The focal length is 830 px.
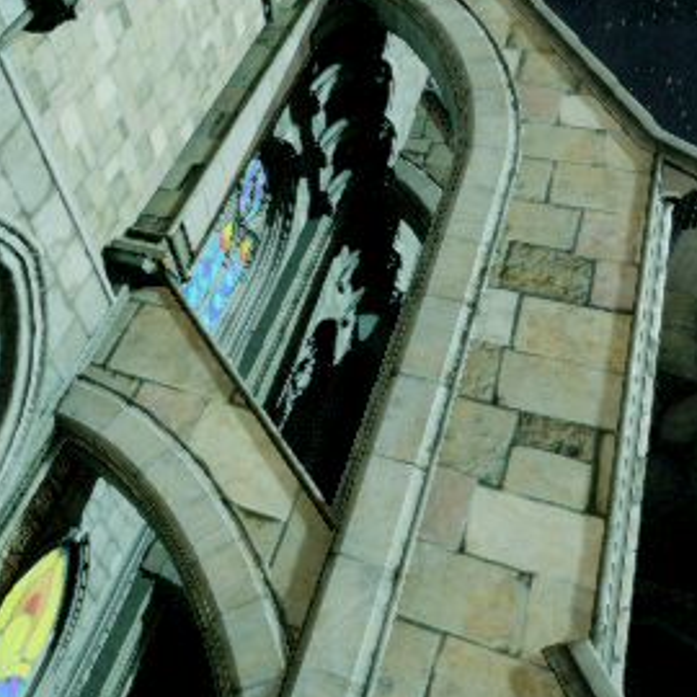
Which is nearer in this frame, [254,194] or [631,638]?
[254,194]

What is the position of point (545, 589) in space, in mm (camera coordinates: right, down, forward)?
(1460, 1769, 6944)

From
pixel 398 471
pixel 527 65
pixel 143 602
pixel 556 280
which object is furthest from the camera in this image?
pixel 143 602

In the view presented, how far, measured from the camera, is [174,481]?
762 centimetres

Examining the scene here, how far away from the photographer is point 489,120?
992 centimetres

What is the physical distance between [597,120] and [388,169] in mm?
5875

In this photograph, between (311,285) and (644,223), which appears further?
(311,285)

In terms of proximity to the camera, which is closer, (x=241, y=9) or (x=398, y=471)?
(x=398, y=471)

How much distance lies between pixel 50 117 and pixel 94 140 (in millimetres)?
814

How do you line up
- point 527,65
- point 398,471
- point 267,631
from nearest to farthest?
point 267,631
point 398,471
point 527,65

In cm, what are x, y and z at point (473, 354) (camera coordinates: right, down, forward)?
(115, 0, 817)

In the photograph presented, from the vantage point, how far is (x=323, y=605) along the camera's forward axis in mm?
6878

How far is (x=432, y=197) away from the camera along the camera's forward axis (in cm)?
1507

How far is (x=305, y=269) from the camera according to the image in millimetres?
14665

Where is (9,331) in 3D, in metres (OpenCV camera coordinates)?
(-3.14, -0.17, 7.37)

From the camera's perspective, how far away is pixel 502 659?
669 cm

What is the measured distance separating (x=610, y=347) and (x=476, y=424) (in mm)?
1520

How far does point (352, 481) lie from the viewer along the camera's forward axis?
24.6 ft

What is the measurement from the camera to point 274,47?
1128 centimetres

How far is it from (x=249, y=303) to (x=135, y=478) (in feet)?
20.7

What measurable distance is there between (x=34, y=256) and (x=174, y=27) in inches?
147

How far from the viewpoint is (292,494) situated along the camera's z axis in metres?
7.53

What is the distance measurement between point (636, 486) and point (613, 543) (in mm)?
670
